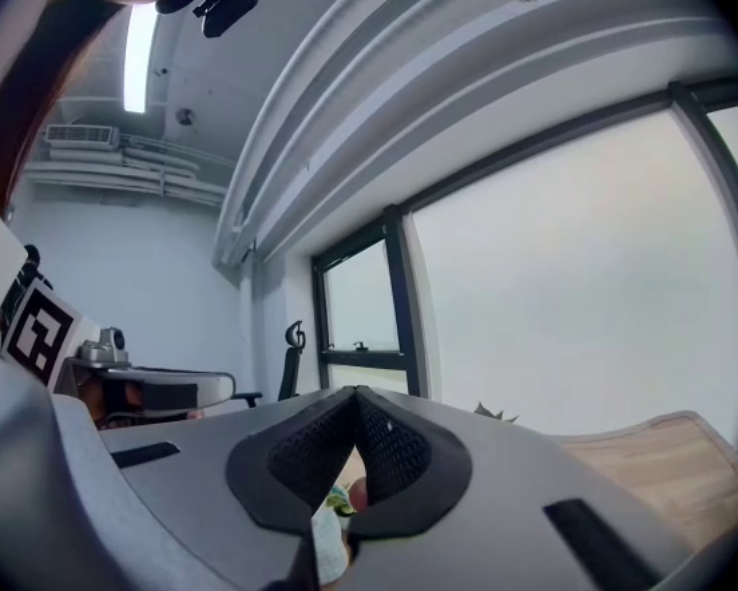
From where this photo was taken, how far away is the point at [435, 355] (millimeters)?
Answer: 1021 millimeters
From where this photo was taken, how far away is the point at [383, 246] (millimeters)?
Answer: 1252 millimeters
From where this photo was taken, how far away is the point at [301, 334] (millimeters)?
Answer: 1294 millimeters
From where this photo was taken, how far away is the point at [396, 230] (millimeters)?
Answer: 1111 millimeters
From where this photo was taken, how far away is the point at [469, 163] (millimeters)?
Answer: 827 millimeters
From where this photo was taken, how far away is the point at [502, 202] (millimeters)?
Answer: 791 millimeters
